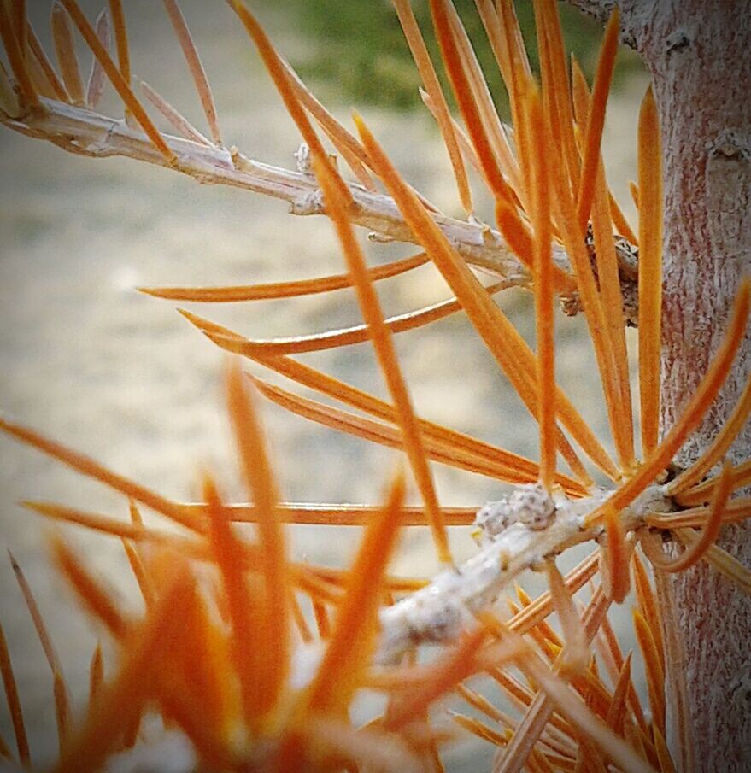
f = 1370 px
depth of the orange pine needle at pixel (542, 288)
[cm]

8.2

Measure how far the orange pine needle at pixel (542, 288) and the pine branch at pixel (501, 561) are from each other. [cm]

1.7

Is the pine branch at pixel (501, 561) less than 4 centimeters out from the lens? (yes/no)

No

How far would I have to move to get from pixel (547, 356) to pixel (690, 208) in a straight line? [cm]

2.7

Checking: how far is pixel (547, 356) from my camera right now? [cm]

8.5

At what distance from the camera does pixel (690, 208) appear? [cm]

10.5

